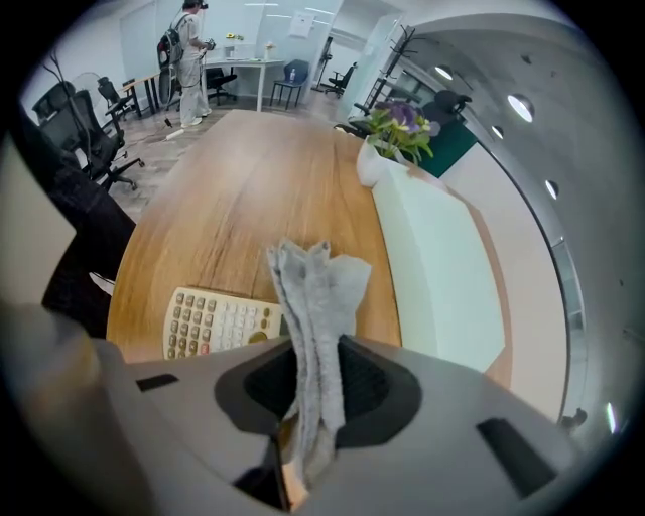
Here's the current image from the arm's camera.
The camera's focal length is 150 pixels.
Question: From where this photo was taken, how far away is the spot at (437,321) in cm?
Answer: 13.0 cm

Question: Work out how far the cream-coloured button calculator is from the camera's viewpoint. (Unit: cm)
Answer: 11.4 cm

